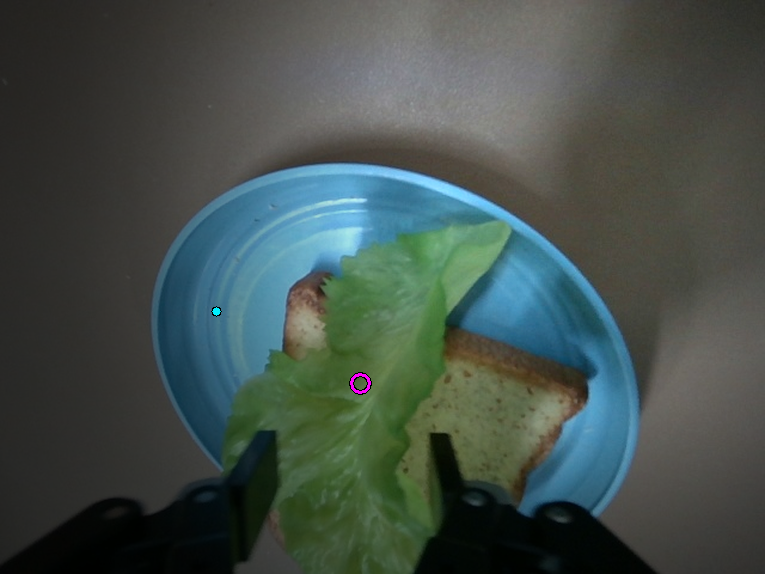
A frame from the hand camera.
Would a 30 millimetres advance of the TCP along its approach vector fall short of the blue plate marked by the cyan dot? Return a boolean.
True
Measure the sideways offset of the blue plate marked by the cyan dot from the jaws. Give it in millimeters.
67 millimetres to the left
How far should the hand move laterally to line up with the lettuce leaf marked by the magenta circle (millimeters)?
2 millimetres to the right
